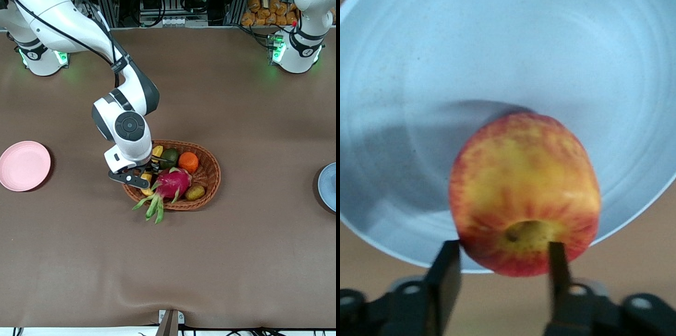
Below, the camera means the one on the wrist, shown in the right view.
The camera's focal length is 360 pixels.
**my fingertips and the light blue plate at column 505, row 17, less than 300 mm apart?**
Yes

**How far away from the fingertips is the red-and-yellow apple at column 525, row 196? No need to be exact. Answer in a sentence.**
Measured from the fingertips, the red-and-yellow apple at column 525, row 196 is 5 cm away.

